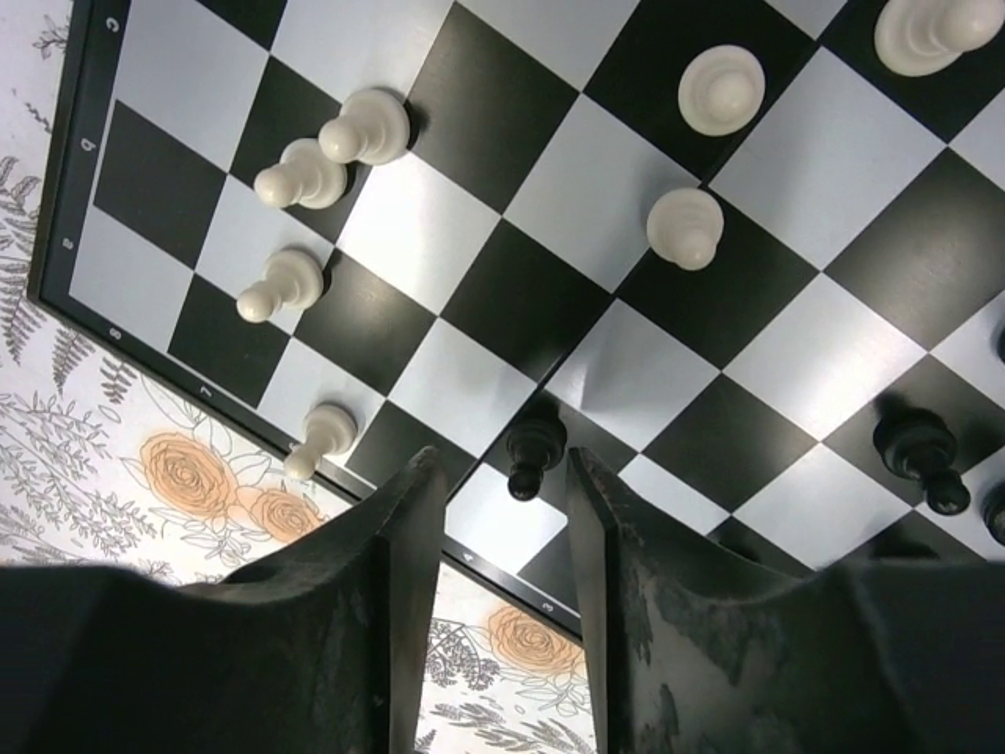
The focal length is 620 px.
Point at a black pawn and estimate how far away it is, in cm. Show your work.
Position in the image: (916, 443)
Opposite edges: (900, 412), (951, 515)
Apparent size = sqrt((951 - 900)^2 + (515 - 412)^2) = 115 px
Physical size: about 2.7 cm
Depth = focal length * physical size / apparent size = 620 * 2.7 / 115 = 14.6 cm
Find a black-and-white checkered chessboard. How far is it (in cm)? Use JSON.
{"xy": [497, 278], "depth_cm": 15.1}
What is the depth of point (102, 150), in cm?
15.7
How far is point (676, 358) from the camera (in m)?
0.151
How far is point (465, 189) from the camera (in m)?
0.142
